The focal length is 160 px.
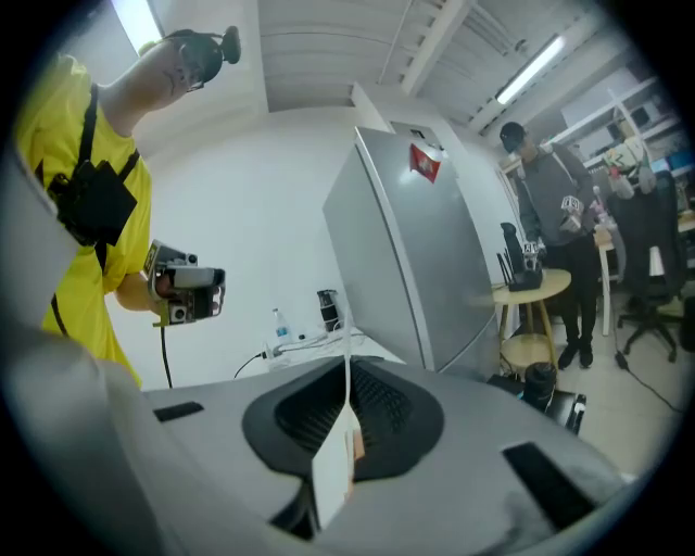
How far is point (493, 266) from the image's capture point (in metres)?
1.154

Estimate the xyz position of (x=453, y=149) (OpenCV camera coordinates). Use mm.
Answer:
(1007, -1194, 1197)

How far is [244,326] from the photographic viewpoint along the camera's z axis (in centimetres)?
87.9

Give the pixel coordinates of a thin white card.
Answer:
[348, 338]

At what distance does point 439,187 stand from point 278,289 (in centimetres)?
98.1

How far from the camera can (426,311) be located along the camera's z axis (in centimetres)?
44.1

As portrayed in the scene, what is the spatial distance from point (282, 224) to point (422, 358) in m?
1.044

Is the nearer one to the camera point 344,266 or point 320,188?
point 344,266

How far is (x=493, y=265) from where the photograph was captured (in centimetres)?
115.6

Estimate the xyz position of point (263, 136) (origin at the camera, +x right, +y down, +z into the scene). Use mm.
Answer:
(-715, -1161, 1060)

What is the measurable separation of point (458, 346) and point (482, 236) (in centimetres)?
116.4

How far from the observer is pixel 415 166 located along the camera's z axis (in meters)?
0.524

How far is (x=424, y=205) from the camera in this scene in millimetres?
506

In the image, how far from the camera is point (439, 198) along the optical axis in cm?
55.3

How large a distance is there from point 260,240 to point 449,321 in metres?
1.079

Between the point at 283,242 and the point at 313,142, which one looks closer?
the point at 283,242

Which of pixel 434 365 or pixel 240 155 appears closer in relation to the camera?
pixel 434 365

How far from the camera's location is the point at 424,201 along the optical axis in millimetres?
511
